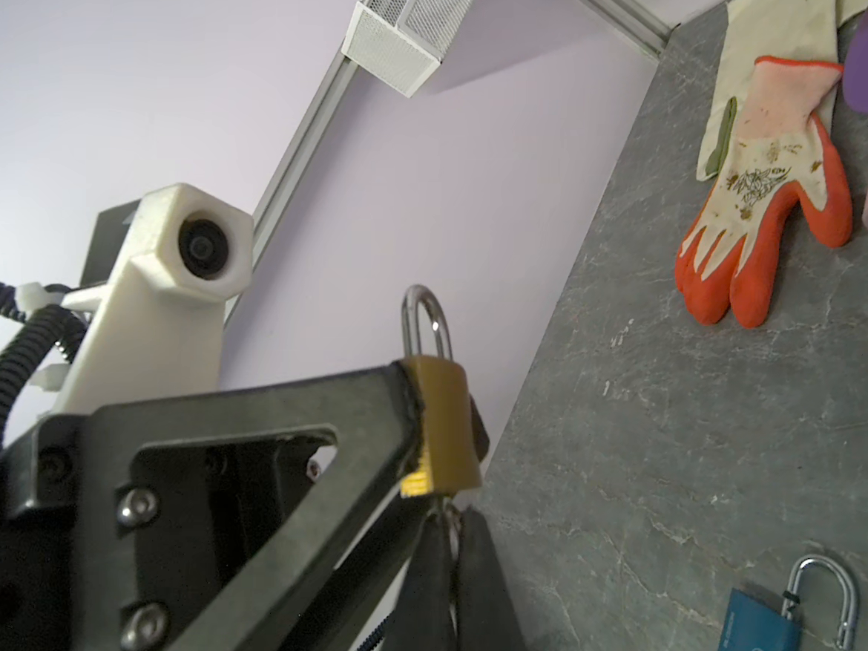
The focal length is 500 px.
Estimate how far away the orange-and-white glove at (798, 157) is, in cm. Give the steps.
True span ≈ 20.7 cm
Endpoints: (734, 315), (837, 63)
Apparent span = √((837 − 734)² + (315 − 63)²) = 272 px
Depth = focal length × true span / apparent span = 500 × 20.7 / 272 = 38.1 cm
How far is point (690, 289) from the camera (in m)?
0.429
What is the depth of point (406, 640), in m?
0.063
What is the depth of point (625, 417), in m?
0.461
